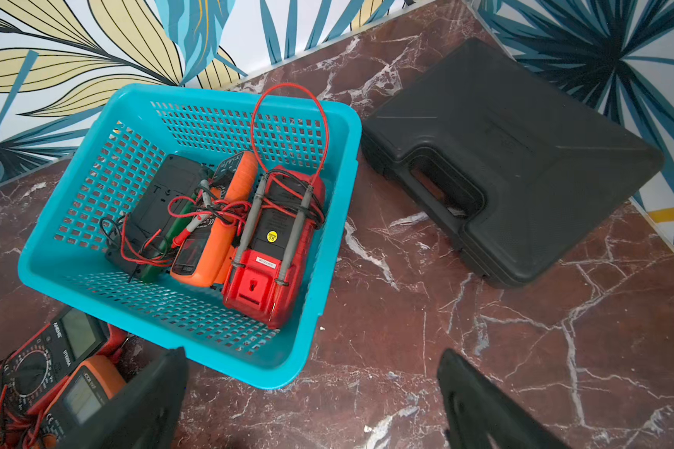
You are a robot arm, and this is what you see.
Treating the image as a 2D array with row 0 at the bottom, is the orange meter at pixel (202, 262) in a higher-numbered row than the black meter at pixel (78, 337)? Yes
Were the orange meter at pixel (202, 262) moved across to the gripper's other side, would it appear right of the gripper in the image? Yes
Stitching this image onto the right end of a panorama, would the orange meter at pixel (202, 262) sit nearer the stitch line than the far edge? Yes
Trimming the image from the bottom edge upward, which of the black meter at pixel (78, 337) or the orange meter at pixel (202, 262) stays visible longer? The orange meter
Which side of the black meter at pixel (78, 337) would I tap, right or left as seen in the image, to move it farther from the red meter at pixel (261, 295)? Right
